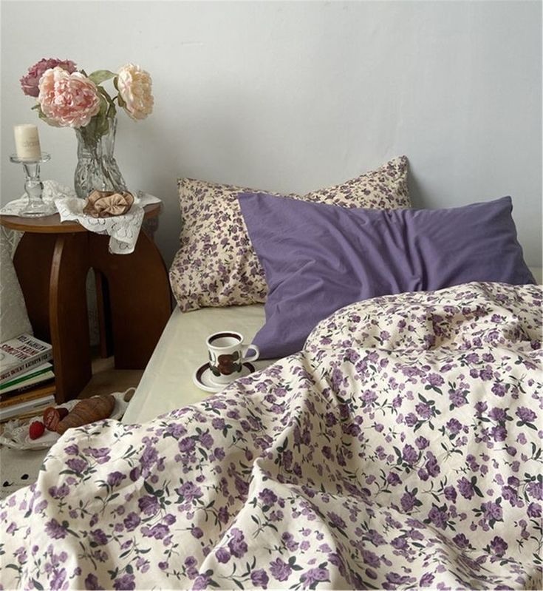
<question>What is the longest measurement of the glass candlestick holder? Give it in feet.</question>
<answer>0.5 ft</answer>
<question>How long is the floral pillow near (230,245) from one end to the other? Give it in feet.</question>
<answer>2.1 ft</answer>
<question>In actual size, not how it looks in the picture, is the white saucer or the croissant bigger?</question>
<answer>the croissant</answer>
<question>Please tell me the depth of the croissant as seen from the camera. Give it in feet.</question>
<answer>8.3 ft</answer>
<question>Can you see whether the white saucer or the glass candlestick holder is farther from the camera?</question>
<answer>the glass candlestick holder</answer>
